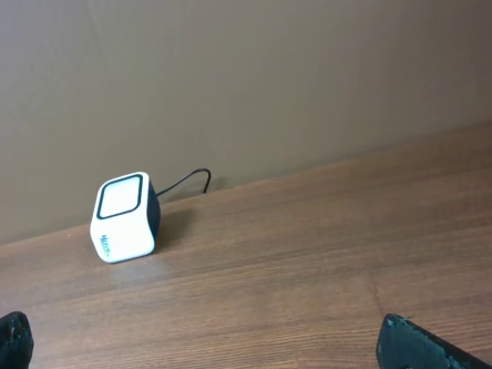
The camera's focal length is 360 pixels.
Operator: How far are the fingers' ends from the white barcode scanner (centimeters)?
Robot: Roughly 42.6 centimeters
